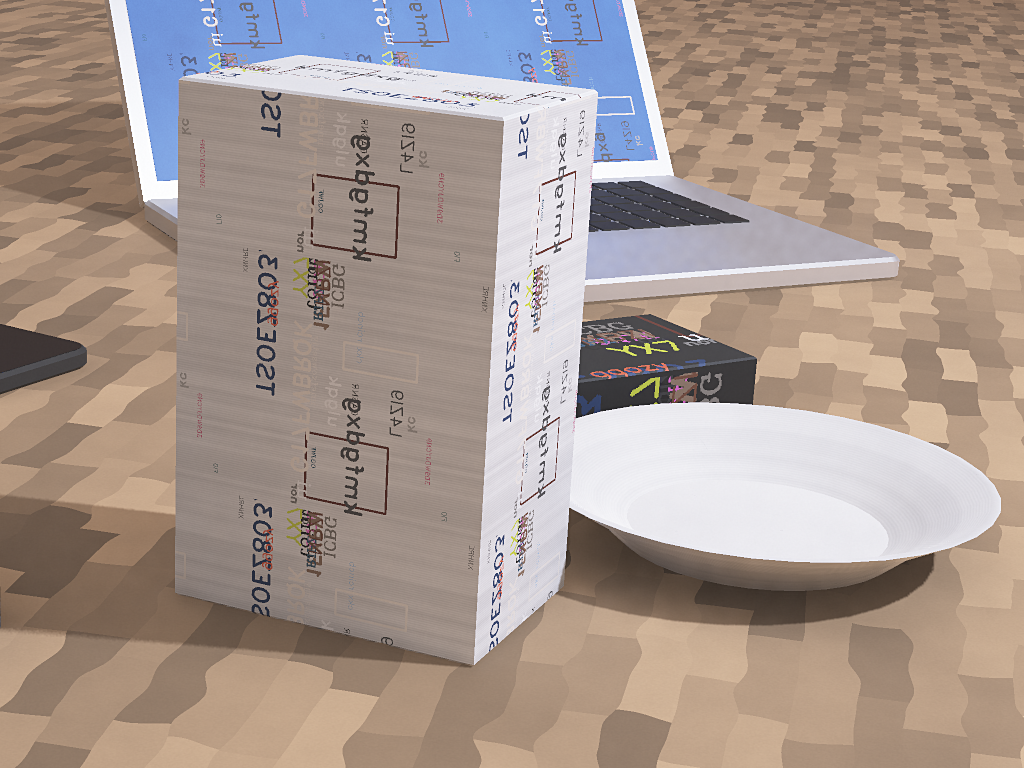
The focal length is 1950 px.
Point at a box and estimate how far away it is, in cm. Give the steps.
Position in the image: (378, 346)
Edge pixels: (350, 636), (389, 65)
Size in the image = √((389 - 350)² + (636 - 65)²) = 572 px
Actual size ≈ 16.0 cm
Depth = focal length · actual size / size in the image = 1950 · 16.0 / 572 = 54.5 cm
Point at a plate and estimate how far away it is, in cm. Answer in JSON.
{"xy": [772, 493], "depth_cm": 65.9}
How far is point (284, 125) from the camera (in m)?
0.51
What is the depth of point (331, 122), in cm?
50.1
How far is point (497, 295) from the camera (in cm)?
49.6
